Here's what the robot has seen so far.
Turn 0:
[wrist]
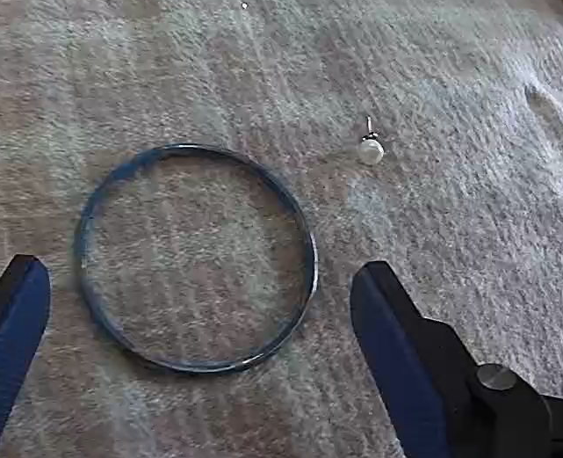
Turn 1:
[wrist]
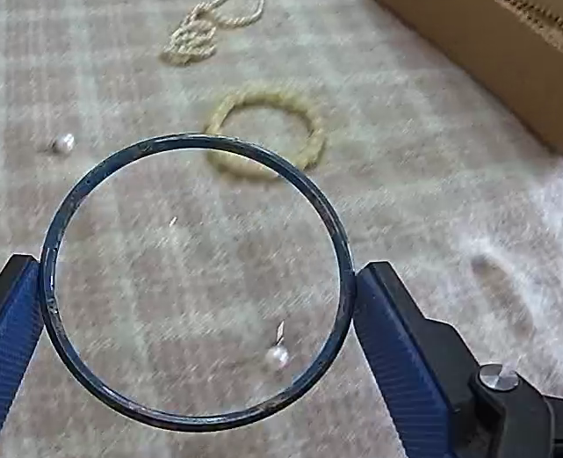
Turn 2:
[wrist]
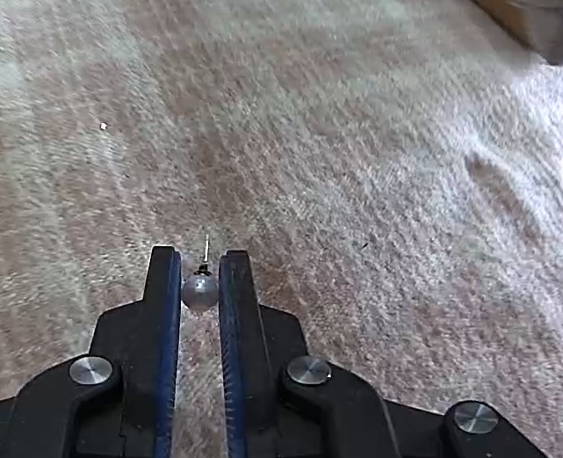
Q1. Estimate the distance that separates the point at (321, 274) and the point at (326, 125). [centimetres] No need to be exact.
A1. 6 centimetres

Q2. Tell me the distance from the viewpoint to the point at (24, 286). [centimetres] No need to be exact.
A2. 14 centimetres

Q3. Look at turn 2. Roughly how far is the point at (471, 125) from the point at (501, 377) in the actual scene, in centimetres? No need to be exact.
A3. 11 centimetres

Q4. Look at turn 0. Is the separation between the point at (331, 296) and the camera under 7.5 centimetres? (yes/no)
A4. no

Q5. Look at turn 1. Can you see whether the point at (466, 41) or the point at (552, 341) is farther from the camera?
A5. the point at (466, 41)

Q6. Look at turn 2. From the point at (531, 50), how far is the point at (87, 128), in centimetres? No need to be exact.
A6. 26 centimetres

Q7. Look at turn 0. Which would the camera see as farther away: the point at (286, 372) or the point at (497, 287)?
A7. the point at (497, 287)

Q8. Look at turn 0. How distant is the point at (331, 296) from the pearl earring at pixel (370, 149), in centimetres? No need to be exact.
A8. 5 centimetres

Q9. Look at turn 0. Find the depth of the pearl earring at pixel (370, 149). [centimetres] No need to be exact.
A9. 19 centimetres

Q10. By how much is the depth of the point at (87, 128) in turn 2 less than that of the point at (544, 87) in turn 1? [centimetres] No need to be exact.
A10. 13 centimetres

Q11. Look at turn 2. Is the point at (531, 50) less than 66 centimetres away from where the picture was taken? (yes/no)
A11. yes

